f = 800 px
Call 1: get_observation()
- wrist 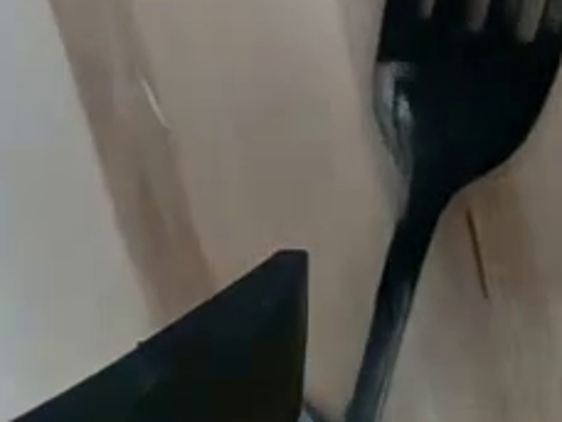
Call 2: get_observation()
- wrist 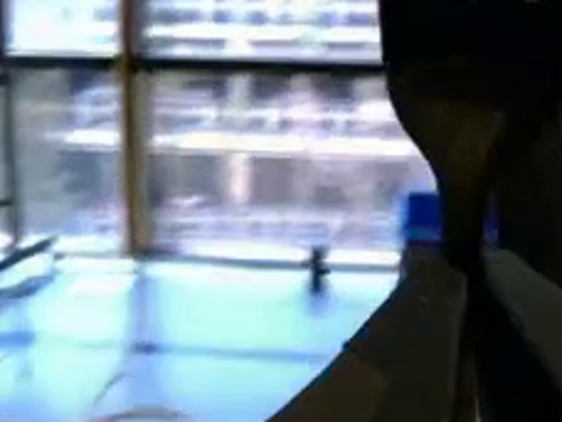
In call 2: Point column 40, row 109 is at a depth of 3299 mm.
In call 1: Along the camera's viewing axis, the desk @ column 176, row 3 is 121 mm out.
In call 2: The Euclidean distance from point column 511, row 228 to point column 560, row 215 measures 29 mm.
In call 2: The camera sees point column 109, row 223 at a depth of 3380 mm.
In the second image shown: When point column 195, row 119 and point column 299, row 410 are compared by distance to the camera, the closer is point column 299, row 410.
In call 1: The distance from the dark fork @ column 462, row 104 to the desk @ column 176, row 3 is 46 mm.
